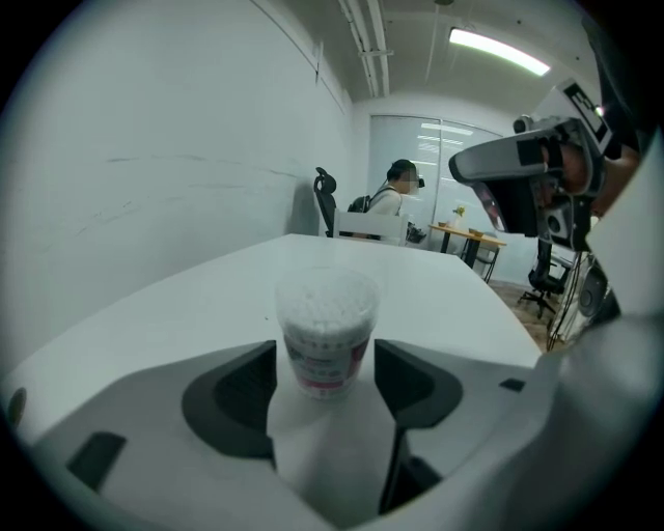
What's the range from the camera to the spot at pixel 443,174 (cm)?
I'd say 187.8 centimeters.
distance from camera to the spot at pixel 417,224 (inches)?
I'd say 88.8 inches.
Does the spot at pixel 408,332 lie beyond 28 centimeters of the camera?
nope
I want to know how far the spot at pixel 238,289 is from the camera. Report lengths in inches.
Around 8.8 inches.
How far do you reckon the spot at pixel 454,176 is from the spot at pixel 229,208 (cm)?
Best guess: 75.4 centimeters.
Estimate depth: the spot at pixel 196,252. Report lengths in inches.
Roughly 19.1 inches.
